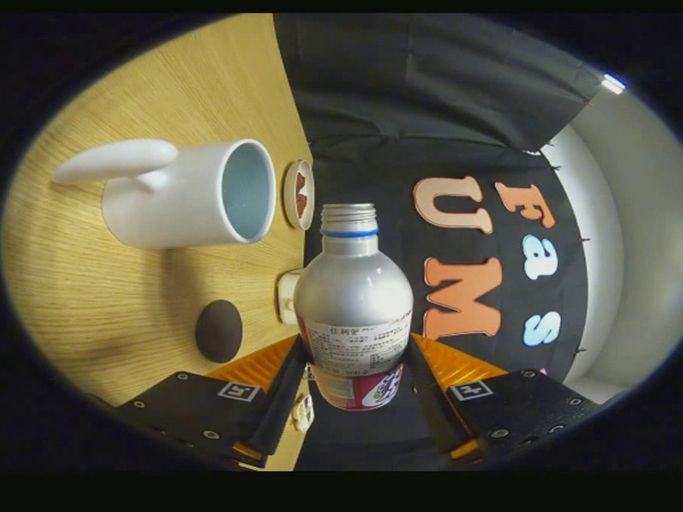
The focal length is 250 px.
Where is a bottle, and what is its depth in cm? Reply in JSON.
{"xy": [353, 302], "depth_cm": 10.4}
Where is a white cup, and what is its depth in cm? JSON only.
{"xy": [193, 194], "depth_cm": 11.2}
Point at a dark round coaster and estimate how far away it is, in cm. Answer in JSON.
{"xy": [218, 330], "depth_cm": 25.7}
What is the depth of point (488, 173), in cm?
85.0
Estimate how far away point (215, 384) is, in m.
0.073
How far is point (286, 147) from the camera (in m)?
0.494
